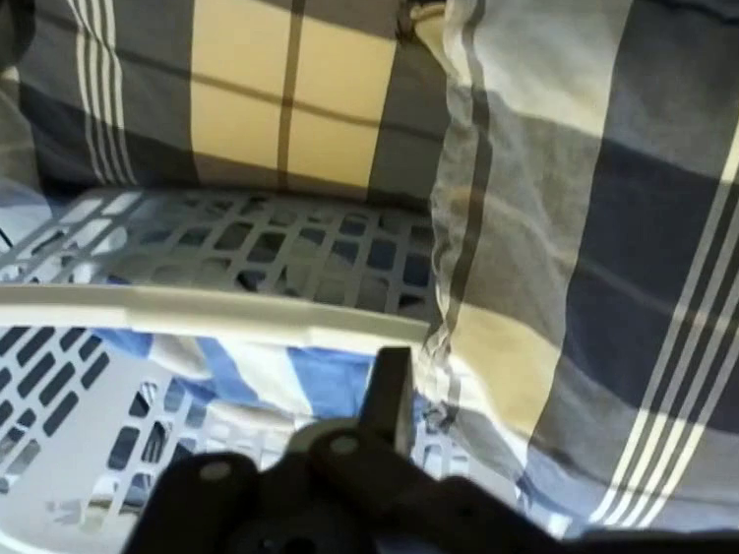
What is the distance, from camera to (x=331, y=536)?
0.117 metres

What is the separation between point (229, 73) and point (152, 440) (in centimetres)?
47.5

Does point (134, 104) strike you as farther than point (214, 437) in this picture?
No

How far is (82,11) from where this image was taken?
592 mm

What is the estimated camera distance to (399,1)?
526 millimetres

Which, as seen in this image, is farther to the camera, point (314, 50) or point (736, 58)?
point (314, 50)

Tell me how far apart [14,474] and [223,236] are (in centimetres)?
35.1

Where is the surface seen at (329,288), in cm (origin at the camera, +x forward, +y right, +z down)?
(55.3, -2.9, 0.9)

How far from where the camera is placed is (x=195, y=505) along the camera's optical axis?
0.103 metres

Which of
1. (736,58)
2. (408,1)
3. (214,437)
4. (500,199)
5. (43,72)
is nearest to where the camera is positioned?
(736,58)

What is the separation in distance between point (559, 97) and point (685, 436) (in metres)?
0.219

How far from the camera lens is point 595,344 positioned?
396 millimetres

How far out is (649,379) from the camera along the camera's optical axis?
0.390 metres

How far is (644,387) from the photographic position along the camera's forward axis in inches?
15.55

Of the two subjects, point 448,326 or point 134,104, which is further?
point 134,104

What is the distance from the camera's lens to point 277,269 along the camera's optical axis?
566 mm

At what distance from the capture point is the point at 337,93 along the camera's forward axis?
586 millimetres

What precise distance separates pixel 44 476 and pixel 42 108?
36.5cm

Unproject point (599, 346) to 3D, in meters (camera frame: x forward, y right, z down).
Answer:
(0.396, 0.130, 0.040)

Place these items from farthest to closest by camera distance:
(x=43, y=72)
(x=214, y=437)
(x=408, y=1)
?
(x=214, y=437), (x=43, y=72), (x=408, y=1)

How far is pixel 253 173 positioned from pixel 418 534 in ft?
1.943

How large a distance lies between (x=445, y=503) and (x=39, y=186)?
28.46 inches

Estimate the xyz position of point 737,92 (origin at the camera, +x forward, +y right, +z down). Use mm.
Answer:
(290, 157, -79)
